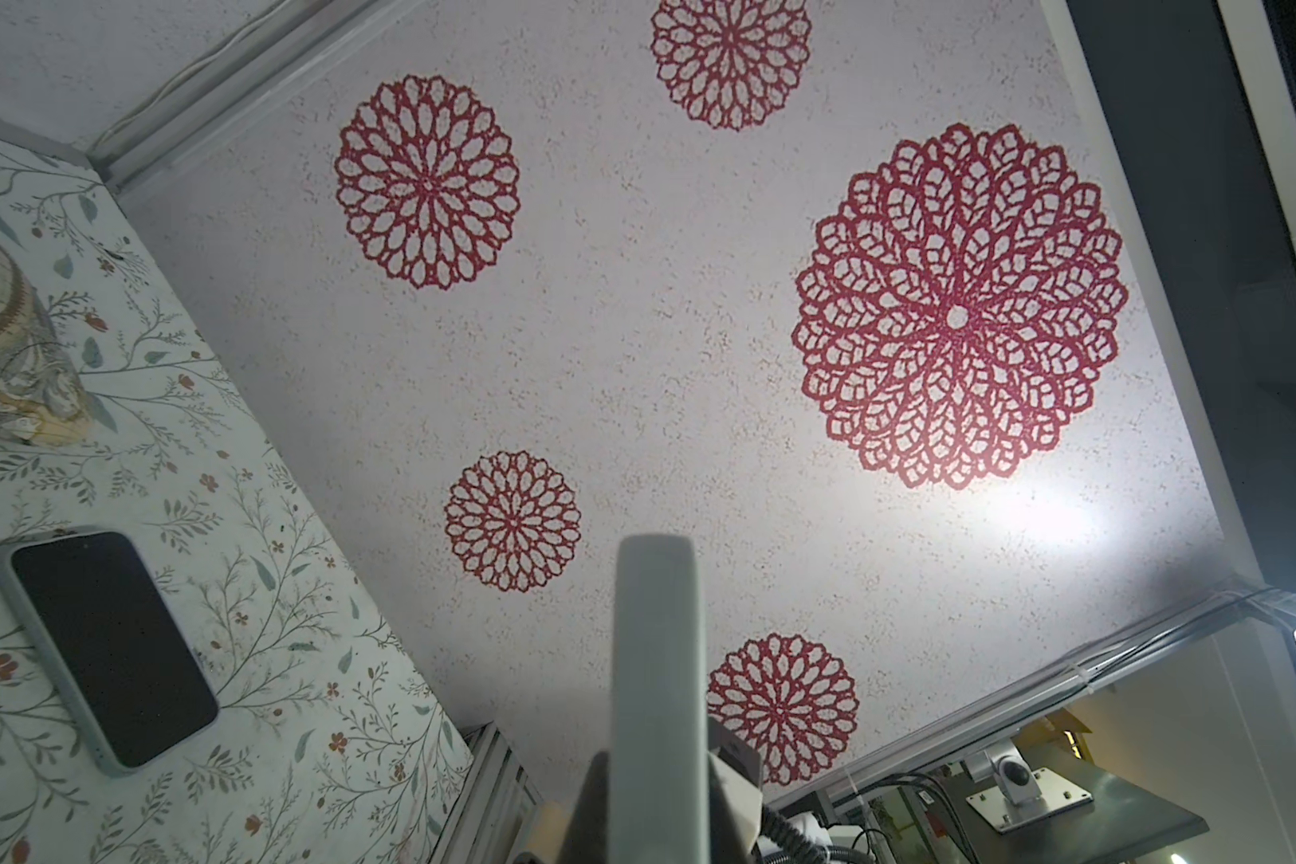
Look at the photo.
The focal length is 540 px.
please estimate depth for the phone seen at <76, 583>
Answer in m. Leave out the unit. 0.35
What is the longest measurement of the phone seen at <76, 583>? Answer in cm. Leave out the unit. 15
